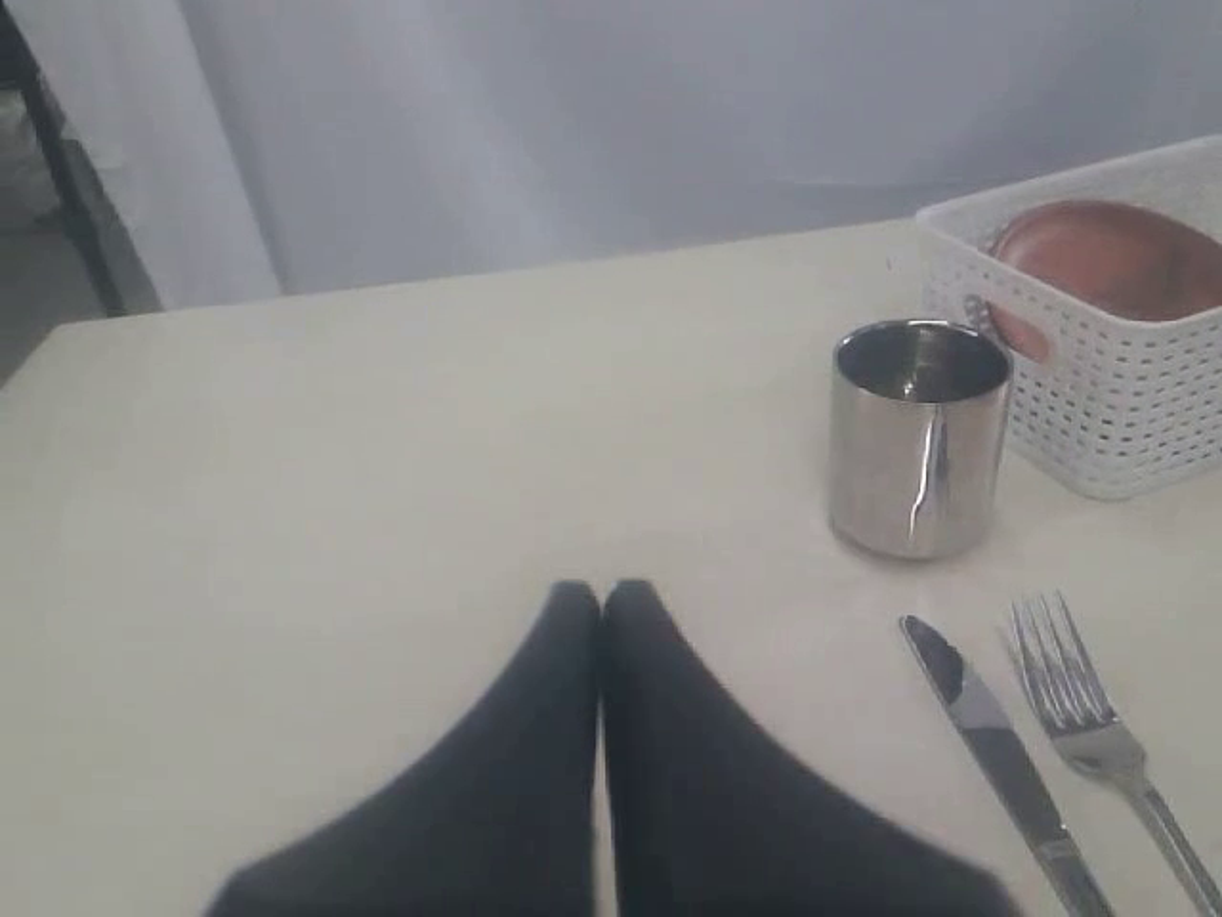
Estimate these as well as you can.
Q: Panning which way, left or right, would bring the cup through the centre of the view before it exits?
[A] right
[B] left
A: [A]
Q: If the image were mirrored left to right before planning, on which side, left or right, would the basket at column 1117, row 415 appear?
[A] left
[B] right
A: [A]
